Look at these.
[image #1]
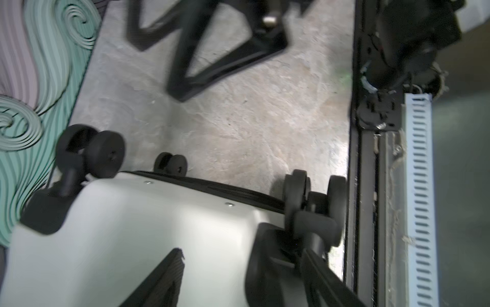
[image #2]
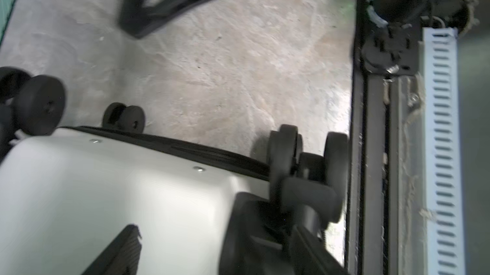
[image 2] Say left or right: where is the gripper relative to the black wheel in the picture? right
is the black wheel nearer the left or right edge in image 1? left
